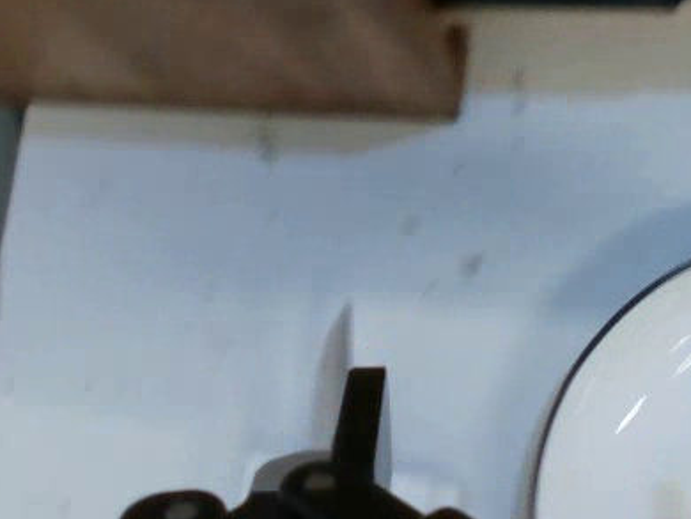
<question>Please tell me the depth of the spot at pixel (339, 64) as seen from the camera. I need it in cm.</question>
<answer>Around 34.9 centimeters</answer>
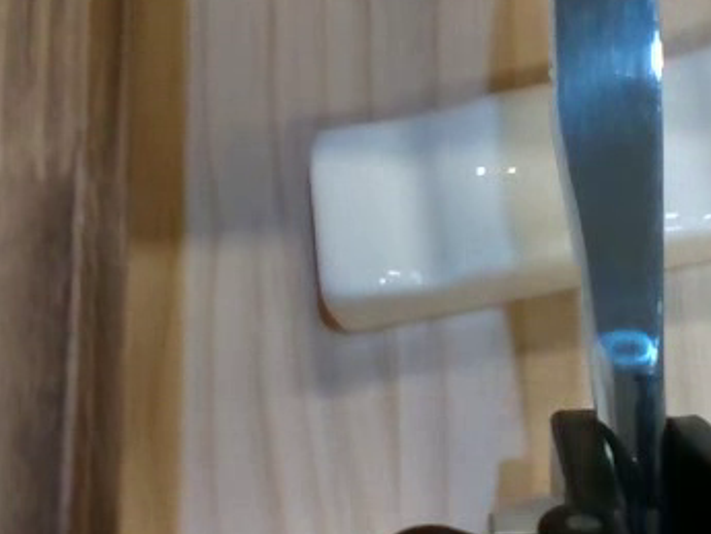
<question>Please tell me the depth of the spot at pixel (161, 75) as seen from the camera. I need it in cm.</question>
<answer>Around 30.1 centimeters</answer>
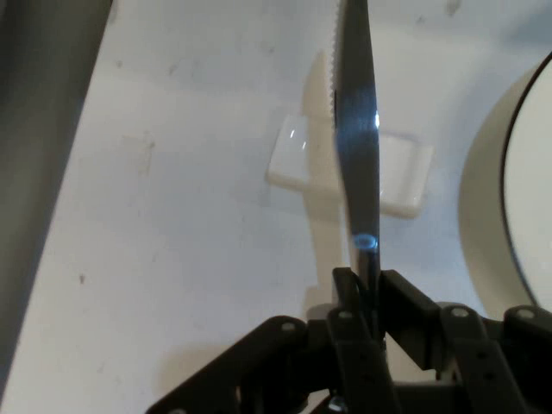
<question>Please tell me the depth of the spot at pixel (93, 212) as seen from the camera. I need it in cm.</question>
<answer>Around 28.0 centimeters</answer>
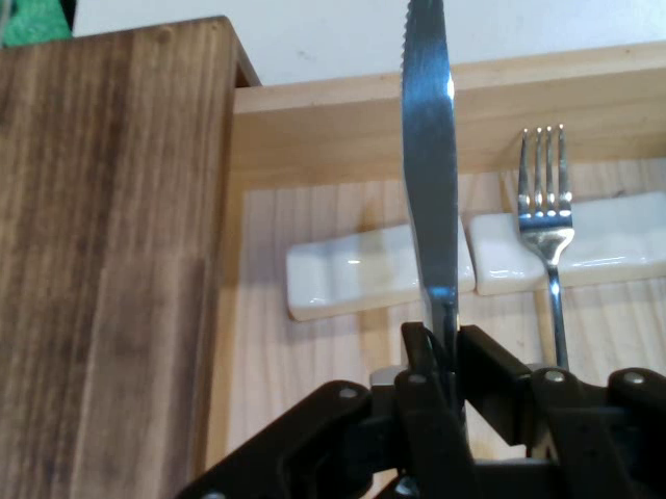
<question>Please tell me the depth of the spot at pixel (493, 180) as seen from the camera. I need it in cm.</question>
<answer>Around 37.4 centimeters</answer>
